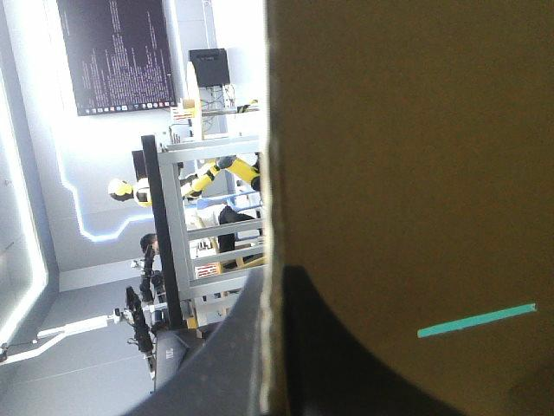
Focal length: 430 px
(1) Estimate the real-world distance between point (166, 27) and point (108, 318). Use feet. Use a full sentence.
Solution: Going straight from point (166, 27) to point (108, 318) covers 10.7 ft.
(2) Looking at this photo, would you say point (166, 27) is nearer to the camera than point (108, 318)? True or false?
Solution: False.
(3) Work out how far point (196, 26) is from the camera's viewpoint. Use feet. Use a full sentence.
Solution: Point (196, 26) is at a depth of 14.1 ft.
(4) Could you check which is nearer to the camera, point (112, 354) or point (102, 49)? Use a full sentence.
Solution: Of the two, point (112, 354) and point (102, 49), the one nearest the camera is point (112, 354).
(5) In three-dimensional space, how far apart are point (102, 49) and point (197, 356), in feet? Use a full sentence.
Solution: The straight-line distance between point (102, 49) and point (197, 356) is 15.1 ft.
